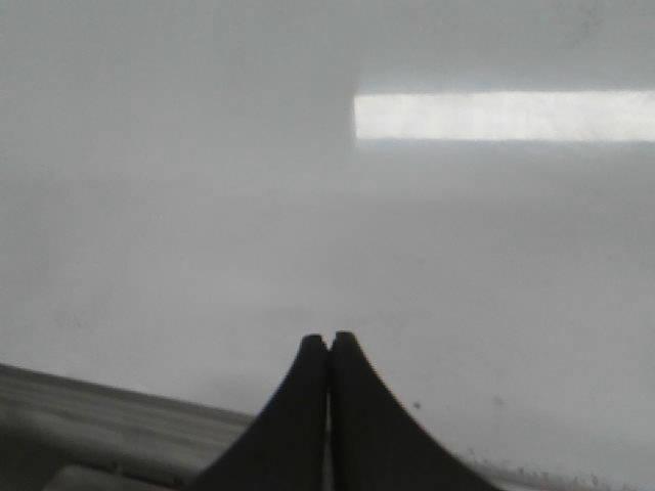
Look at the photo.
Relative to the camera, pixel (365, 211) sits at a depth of 173mm.
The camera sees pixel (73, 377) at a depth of 180mm.
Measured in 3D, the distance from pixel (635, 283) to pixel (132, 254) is 169mm.
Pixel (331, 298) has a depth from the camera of 169mm.
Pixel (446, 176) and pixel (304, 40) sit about 75mm from each other.
